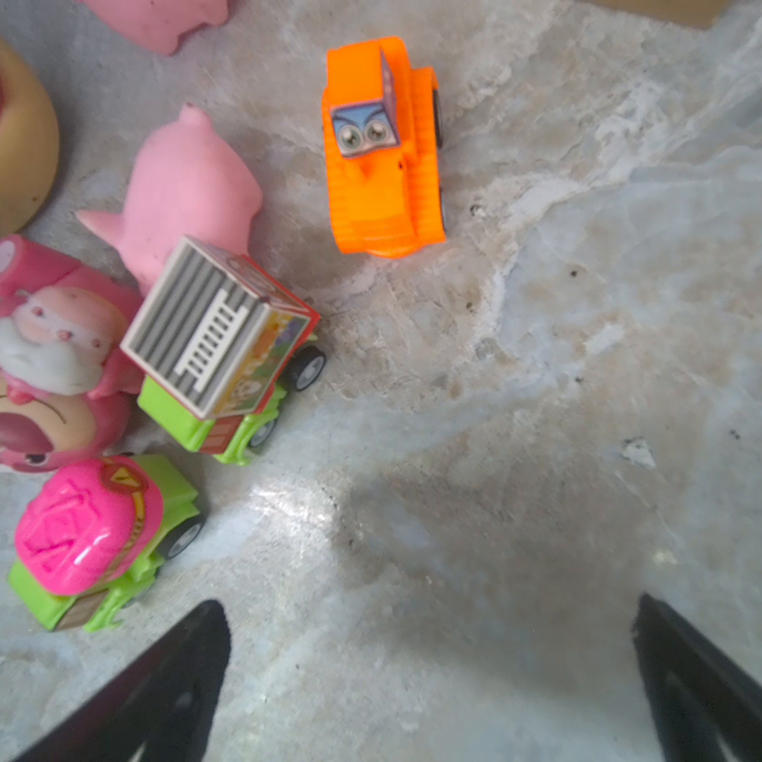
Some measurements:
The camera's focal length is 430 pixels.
To point right at the pig at pixel x=192, y=192, I need to shift 5.8 centimetres to the left and 7.9 centimetres up.
The sideways correction needed to align the end effector with the orange car at pixel x=382, y=96 is 0.9 centimetres to the left.
Looking down the gripper's axis, the fingertips are behind the pink bear at pixel x=56, y=329 by 3.0 centimetres.
